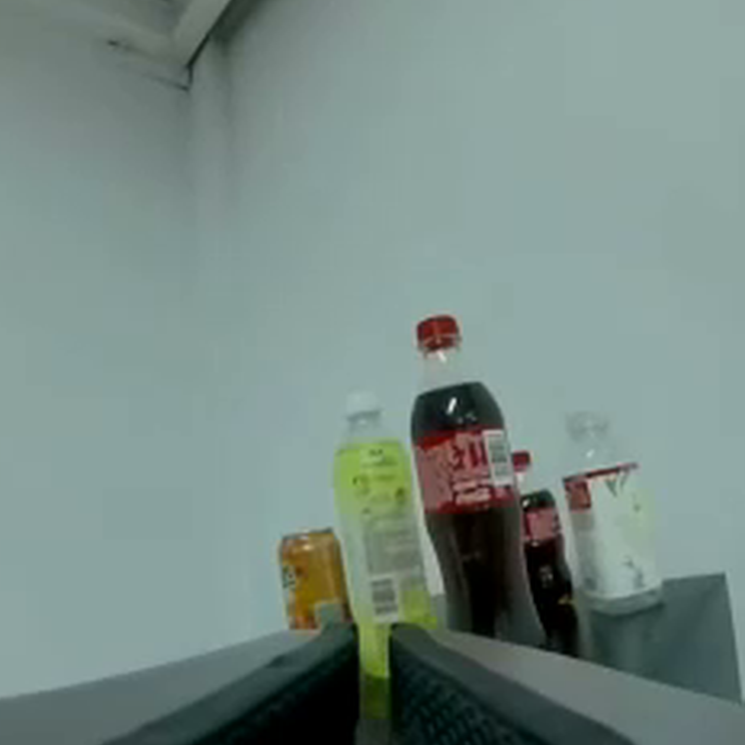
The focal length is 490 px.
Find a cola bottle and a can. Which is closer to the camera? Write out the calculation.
Cola bottle: pixel (457, 422), depth ≈ 29.3 cm
Can: pixel (313, 569), depth ≈ 44.7 cm
Depths: 29.3 < 44.7
Closer to the camera: cola bottle
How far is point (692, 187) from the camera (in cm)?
48.4
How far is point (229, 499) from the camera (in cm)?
111.6
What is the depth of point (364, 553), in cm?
35.4
